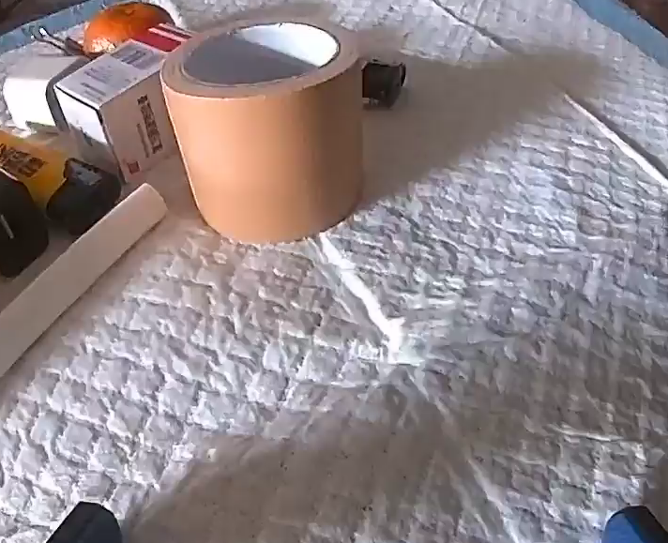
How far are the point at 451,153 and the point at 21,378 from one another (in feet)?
0.452

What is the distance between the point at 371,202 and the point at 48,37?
0.760 feet

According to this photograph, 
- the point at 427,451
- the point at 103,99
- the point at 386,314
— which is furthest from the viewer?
the point at 103,99

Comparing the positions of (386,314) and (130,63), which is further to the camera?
(130,63)

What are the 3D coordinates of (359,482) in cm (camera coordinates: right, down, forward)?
(0.5, 4.0, 10.4)

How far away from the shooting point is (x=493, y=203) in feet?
0.521

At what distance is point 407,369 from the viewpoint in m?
0.122

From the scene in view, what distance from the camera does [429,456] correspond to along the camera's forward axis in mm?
108

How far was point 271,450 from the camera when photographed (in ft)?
0.361

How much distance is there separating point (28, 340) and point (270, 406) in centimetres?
6.7

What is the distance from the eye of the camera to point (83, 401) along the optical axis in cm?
11.9

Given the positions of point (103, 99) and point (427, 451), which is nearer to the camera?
point (427, 451)

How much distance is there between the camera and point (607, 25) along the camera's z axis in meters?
0.258

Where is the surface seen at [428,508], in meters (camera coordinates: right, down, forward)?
(0.017, 0.044, 0.100)

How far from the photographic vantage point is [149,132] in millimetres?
174

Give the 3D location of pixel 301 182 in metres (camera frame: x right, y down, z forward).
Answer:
(-0.008, -0.022, 0.143)

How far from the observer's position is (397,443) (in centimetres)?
11.0

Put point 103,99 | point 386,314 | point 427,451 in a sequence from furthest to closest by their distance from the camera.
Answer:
point 103,99, point 386,314, point 427,451

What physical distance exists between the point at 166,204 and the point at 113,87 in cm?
4.1

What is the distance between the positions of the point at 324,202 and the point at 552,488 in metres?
0.089

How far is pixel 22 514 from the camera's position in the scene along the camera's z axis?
10.1 centimetres

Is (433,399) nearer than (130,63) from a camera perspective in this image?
Yes

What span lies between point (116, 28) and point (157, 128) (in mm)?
67
